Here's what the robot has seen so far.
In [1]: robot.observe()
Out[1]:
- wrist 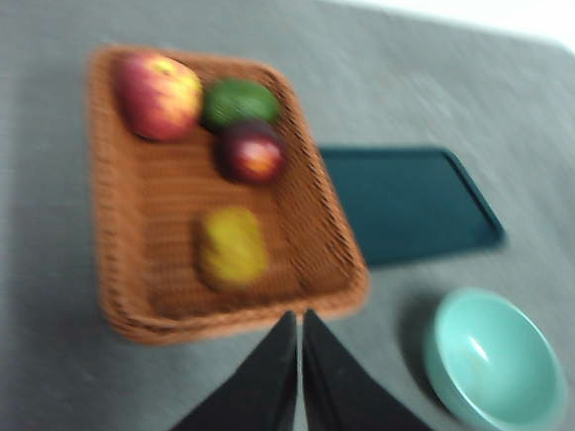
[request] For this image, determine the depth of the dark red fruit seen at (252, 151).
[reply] Approximately 40.5 centimeters.
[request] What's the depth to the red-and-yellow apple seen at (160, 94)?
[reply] 39.3 centimeters from the camera.
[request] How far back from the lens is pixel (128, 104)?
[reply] Close to 40.2 centimeters.
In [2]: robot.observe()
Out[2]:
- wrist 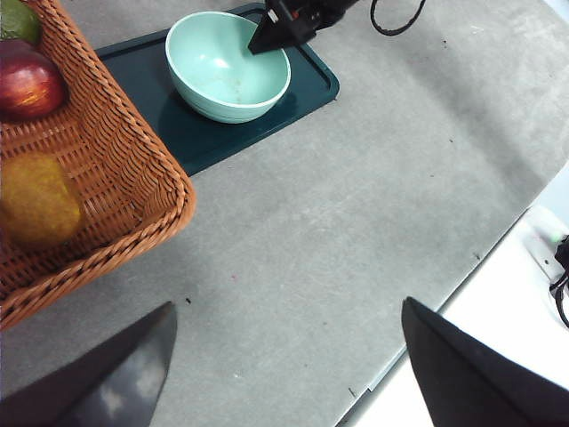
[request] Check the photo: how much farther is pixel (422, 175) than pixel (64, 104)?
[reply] Estimated 14.7 centimeters.
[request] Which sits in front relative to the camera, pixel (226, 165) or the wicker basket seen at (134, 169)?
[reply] the wicker basket seen at (134, 169)
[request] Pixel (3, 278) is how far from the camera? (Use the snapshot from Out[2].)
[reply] Maybe 29.3 centimeters.
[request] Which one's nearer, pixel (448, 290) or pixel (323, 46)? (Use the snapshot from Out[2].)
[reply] The nearer one is pixel (448, 290).
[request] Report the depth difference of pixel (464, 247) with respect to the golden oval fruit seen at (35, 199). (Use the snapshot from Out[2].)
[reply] Approximately 18.1 centimeters.
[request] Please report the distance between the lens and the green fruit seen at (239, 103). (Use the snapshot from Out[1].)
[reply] Approximately 43.9 centimeters.
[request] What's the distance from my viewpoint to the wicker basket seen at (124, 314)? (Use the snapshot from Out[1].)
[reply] It's roughly 28.3 centimeters from the lens.
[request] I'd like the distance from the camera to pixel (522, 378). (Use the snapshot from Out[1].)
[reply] Its depth is about 39.7 centimeters.
